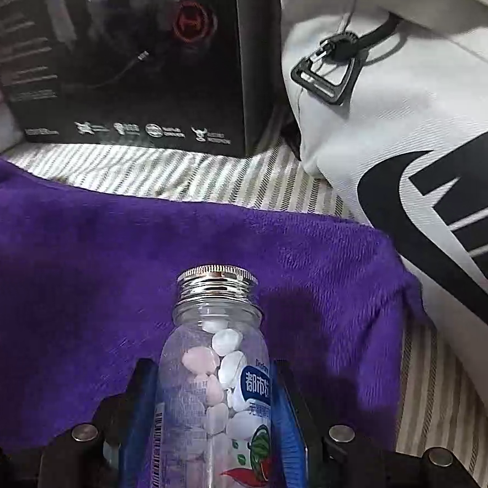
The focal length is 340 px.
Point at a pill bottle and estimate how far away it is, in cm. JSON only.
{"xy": [211, 456], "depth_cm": 8.6}
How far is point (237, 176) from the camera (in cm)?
20.8
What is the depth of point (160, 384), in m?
0.106
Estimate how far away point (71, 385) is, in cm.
14.4
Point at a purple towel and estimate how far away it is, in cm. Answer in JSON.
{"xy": [48, 286], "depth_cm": 17.2}
